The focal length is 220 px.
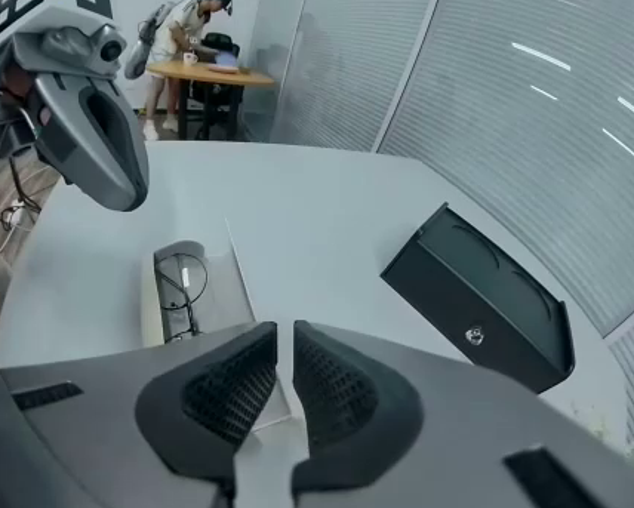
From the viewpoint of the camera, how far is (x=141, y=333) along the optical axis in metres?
0.154

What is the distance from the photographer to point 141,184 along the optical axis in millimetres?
117

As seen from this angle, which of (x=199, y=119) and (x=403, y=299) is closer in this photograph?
(x=403, y=299)

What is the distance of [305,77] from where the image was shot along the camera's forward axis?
4.213ft

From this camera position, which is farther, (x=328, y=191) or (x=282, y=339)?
(x=328, y=191)

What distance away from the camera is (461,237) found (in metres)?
0.297

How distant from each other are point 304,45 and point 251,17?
1454 mm

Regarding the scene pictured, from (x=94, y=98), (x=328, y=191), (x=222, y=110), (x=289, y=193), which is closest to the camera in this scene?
(x=94, y=98)

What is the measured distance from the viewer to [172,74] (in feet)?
2.927

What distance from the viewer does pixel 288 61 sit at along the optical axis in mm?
1404

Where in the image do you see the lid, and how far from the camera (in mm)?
(231, 276), 227 mm

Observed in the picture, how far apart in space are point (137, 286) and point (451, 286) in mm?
323

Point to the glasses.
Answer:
(179,279)

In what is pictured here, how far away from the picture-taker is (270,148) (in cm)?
47.6

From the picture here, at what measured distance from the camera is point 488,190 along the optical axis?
26.39 inches

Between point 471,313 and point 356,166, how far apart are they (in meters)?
0.431

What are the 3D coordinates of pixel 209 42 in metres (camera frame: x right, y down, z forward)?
(-1.084, -2.213, 1.540)

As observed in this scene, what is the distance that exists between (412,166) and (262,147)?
52.6 cm

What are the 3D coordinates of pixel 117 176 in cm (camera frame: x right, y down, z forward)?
(-11.9, -4.2, 9.7)
